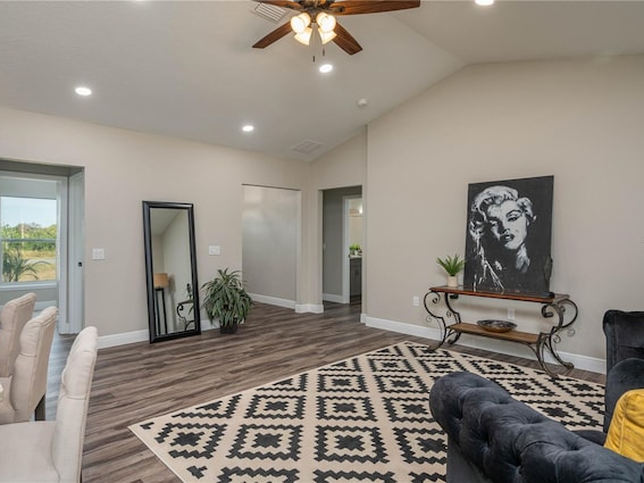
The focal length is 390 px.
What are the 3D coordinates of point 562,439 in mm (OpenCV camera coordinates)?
(635, 522, 1038)

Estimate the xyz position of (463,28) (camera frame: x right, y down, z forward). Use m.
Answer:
(1.35, -2.02, 3.72)

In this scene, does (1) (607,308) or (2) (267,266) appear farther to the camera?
(2) (267,266)

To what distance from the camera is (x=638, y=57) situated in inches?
148

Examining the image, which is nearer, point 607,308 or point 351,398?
point 351,398

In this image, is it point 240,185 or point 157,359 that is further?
point 240,185

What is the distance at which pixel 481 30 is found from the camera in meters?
3.70

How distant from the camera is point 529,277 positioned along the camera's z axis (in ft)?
13.9

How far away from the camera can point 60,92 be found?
12.7 feet

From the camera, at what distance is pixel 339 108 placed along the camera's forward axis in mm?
5206

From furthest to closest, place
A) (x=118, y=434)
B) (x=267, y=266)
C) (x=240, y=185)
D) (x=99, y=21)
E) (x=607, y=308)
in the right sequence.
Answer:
(x=267, y=266) > (x=240, y=185) > (x=607, y=308) > (x=99, y=21) > (x=118, y=434)

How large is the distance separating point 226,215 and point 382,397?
3.62 metres

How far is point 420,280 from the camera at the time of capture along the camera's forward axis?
528 centimetres

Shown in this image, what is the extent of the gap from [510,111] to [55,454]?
496 centimetres

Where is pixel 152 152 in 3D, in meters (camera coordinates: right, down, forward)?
(-2.21, -1.15, 5.06)

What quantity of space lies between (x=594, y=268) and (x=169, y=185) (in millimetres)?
5058

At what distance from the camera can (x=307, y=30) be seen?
8.99 feet

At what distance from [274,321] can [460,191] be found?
3.43 metres

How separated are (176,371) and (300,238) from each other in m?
3.45

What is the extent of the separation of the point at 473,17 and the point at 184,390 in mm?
4126

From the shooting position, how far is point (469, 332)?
426cm

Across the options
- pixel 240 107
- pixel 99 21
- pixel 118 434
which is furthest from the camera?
pixel 240 107

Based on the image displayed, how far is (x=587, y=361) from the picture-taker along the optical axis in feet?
13.2
